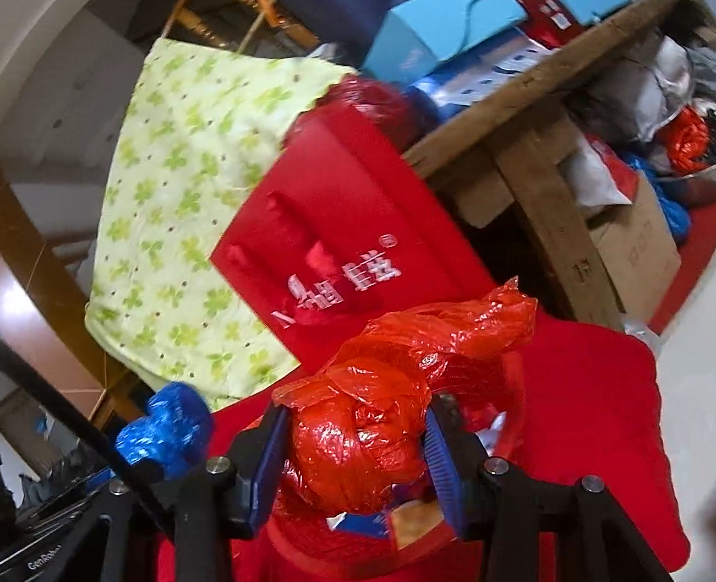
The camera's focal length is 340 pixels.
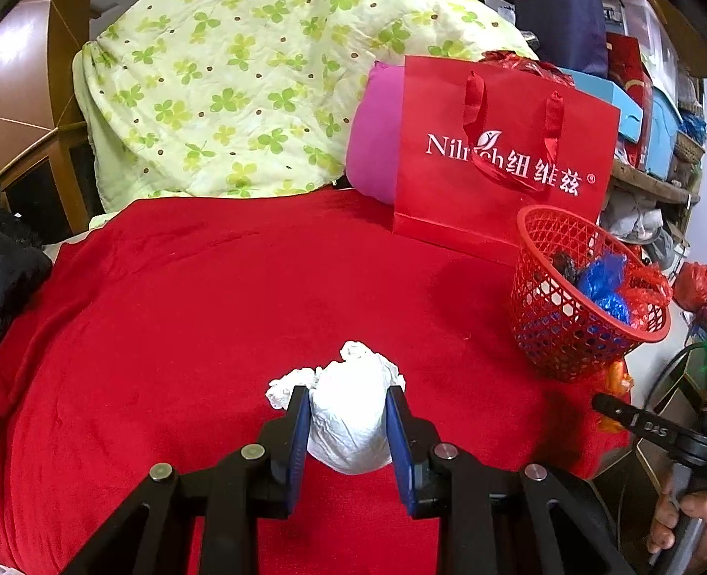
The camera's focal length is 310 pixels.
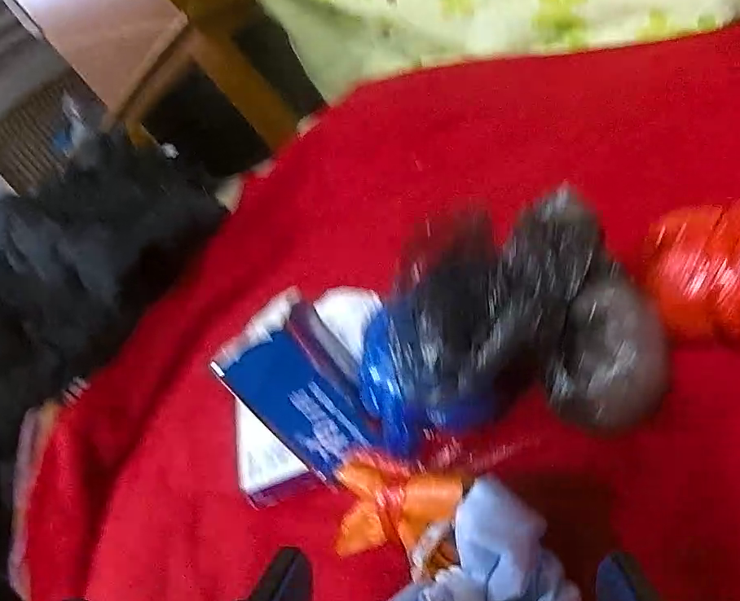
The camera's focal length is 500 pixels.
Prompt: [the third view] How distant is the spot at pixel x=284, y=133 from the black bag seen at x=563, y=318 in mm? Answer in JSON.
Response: {"estimate_mm": 978}

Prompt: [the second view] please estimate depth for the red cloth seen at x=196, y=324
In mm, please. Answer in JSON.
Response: {"estimate_mm": 385}

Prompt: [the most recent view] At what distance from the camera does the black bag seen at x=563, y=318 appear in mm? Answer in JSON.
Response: {"estimate_mm": 151}

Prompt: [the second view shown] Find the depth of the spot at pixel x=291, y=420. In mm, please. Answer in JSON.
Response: {"estimate_mm": 91}

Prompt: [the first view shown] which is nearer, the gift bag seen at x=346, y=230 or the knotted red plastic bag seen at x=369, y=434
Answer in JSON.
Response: {"estimate": "knotted red plastic bag"}

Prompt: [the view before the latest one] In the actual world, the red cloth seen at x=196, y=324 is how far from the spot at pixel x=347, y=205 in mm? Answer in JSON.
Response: {"estimate_mm": 447}

